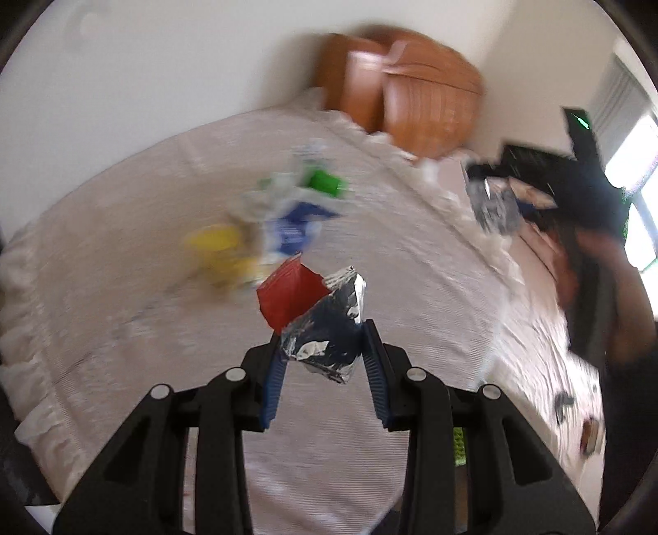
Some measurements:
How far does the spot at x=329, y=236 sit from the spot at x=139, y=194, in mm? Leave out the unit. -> 264
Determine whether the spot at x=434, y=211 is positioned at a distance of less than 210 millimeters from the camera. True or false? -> False
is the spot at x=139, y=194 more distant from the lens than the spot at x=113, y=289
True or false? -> True
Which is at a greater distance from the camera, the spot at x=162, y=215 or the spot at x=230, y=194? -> spot at x=230, y=194
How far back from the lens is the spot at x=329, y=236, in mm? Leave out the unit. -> 297
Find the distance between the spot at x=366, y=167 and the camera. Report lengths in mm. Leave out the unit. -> 392
